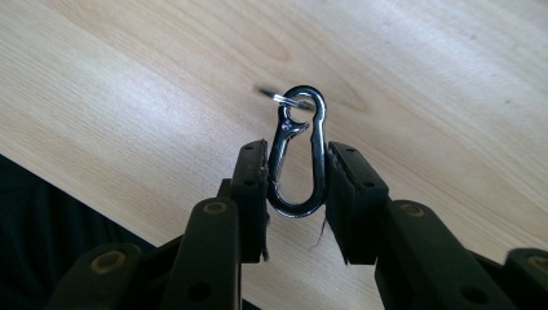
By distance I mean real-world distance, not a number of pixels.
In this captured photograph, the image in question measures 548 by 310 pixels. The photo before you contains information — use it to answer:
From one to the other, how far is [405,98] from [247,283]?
0.456ft

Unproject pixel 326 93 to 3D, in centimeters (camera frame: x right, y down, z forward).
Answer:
(2.8, -3.2, 14.6)

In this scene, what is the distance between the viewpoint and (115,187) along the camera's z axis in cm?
16.6

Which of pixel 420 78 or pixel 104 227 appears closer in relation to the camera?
pixel 420 78

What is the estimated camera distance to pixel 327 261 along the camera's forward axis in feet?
0.539

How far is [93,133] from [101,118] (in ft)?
0.035

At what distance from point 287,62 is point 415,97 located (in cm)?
6.8

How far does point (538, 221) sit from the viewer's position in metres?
0.150

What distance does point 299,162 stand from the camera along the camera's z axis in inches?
6.08

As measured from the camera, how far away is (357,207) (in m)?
0.077

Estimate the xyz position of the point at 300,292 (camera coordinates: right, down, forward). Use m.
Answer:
(0.017, 0.083, 0.170)

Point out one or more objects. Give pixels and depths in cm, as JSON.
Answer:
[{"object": "small metal clip", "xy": [297, 155], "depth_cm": 15.4}]

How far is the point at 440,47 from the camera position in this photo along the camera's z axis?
0.450ft

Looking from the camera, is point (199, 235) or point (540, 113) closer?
point (199, 235)

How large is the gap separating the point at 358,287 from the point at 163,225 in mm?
122

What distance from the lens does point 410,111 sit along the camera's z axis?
144 mm

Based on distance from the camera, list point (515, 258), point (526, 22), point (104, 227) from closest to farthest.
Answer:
1. point (515, 258)
2. point (526, 22)
3. point (104, 227)

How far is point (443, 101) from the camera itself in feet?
0.466
